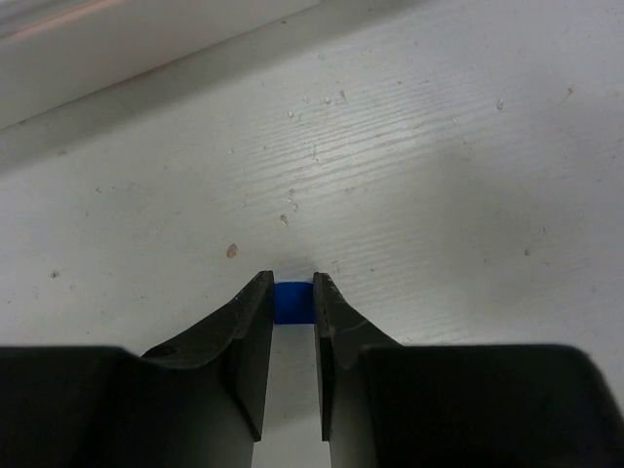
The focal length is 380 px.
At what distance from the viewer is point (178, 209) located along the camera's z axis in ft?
0.51

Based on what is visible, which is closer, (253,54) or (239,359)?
(239,359)

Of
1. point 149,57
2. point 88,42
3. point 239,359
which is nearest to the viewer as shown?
point 239,359

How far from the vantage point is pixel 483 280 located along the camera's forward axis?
161mm

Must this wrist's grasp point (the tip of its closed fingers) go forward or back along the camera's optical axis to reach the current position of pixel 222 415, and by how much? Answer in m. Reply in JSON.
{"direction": "back", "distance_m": 0.085}

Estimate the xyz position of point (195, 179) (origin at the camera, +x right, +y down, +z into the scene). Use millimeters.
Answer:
(-48, -24, 155)

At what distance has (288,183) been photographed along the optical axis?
0.516 ft

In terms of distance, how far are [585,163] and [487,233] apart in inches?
2.16

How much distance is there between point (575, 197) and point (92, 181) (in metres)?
0.20

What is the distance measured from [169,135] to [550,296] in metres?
0.17

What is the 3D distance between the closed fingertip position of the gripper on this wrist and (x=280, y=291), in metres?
0.008

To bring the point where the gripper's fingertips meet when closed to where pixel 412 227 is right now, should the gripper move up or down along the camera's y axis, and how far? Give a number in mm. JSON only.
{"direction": "up", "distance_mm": 21}

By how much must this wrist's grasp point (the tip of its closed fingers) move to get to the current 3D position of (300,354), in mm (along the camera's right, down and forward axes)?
(0, 30, 5)

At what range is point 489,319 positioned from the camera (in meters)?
0.16

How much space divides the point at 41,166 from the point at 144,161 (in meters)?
0.04

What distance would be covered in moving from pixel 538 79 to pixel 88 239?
0.20 meters

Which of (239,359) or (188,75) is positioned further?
(188,75)

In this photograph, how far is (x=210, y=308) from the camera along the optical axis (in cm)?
15.3

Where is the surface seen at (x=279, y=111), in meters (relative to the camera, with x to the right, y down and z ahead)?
(-0.015, -0.053, 0.158)

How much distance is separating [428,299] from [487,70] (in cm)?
10.2

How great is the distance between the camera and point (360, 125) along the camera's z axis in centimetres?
16.0

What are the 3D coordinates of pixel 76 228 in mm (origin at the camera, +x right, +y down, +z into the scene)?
(-95, -4, 151)

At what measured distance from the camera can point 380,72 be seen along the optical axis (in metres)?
0.16

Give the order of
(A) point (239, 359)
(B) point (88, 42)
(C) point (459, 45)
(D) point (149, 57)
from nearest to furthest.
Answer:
(A) point (239, 359)
(B) point (88, 42)
(D) point (149, 57)
(C) point (459, 45)

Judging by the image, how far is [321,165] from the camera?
0.16m

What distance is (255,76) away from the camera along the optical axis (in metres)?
0.16
